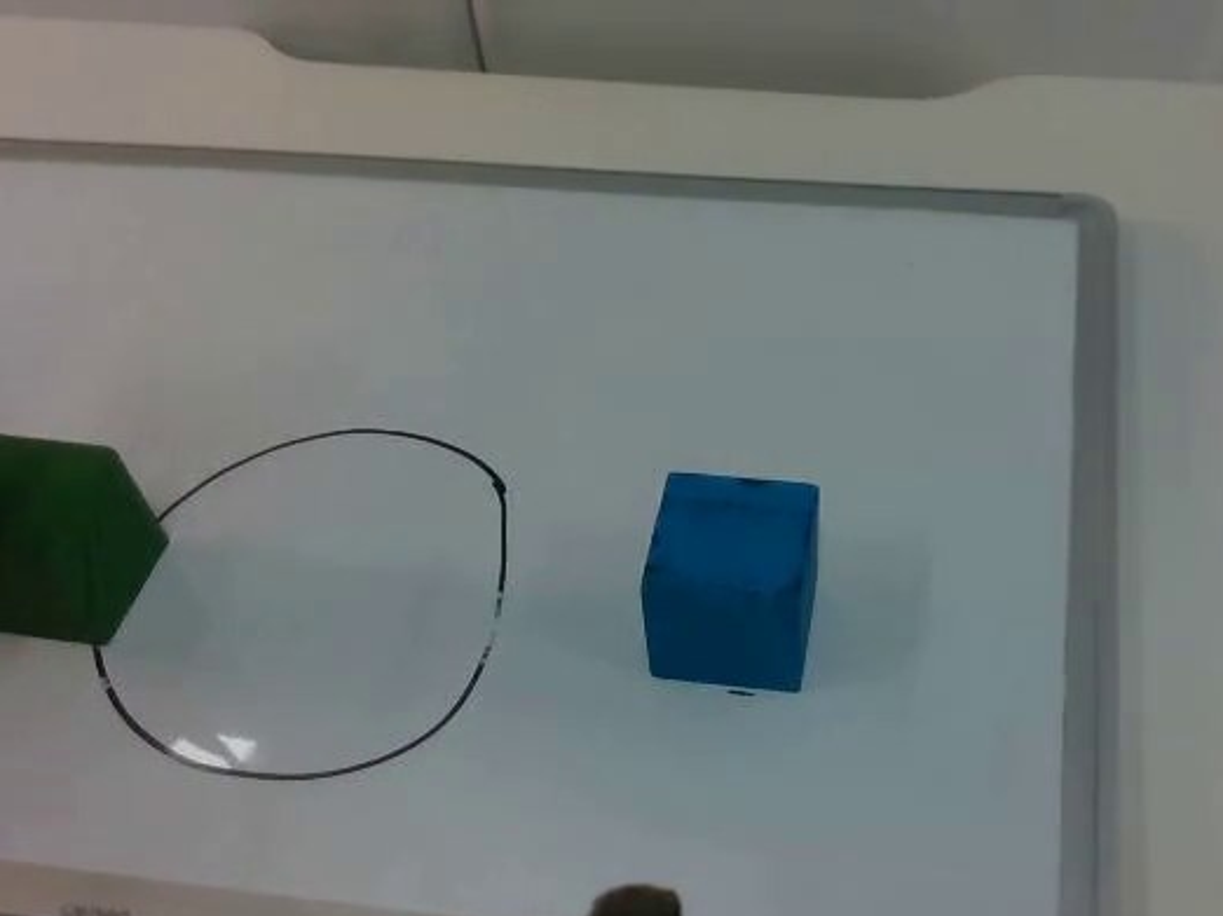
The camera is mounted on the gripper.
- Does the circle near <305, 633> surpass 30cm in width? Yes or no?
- no
